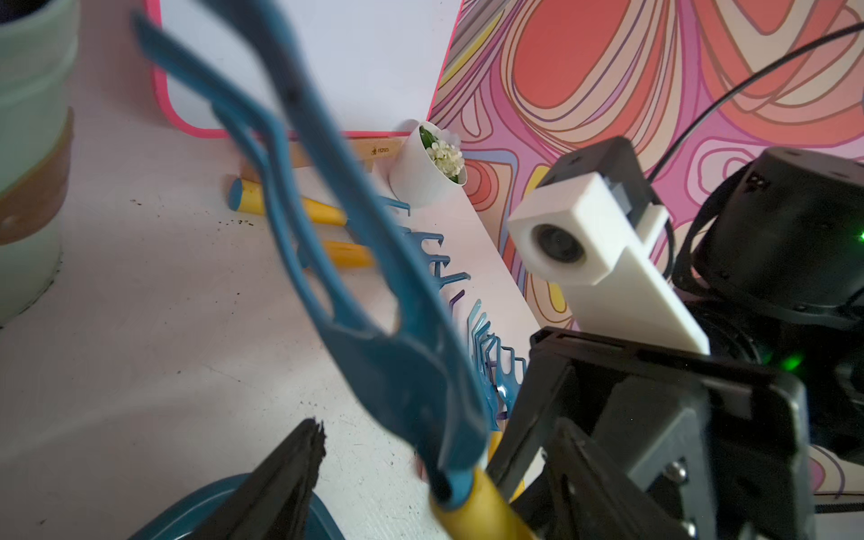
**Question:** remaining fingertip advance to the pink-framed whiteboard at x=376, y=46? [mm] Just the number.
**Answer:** 282

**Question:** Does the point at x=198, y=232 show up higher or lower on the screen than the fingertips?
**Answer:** higher

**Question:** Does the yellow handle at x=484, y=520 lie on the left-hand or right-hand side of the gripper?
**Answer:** right

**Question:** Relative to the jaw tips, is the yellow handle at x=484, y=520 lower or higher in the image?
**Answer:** lower

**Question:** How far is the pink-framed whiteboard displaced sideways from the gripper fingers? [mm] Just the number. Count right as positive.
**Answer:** -54

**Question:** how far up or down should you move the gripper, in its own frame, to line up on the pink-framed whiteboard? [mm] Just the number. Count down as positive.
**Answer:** -133

